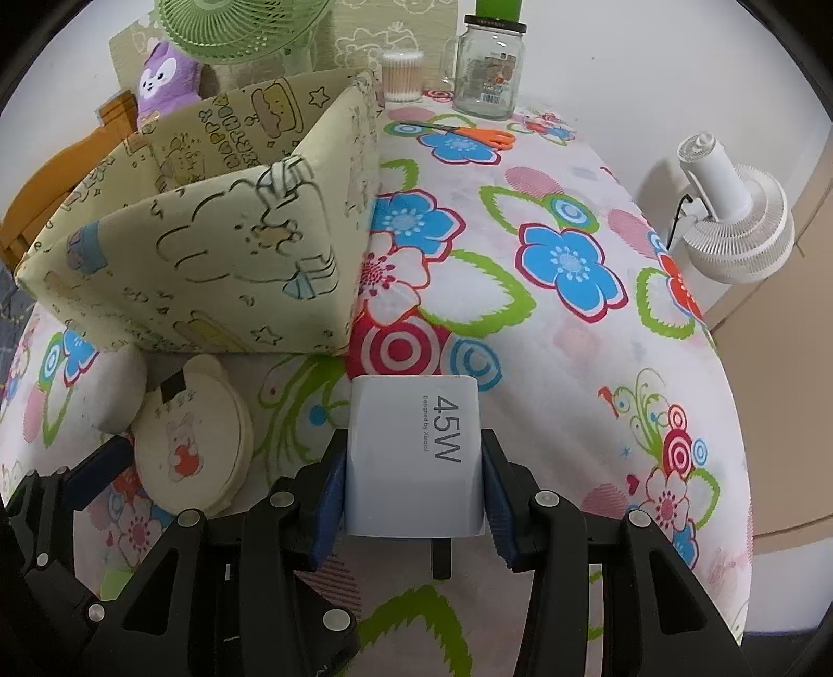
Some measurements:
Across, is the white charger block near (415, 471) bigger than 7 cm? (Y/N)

N.

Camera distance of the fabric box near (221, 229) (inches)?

3.0

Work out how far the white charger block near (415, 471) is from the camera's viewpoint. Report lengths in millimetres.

97

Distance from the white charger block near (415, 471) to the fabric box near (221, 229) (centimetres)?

9.4

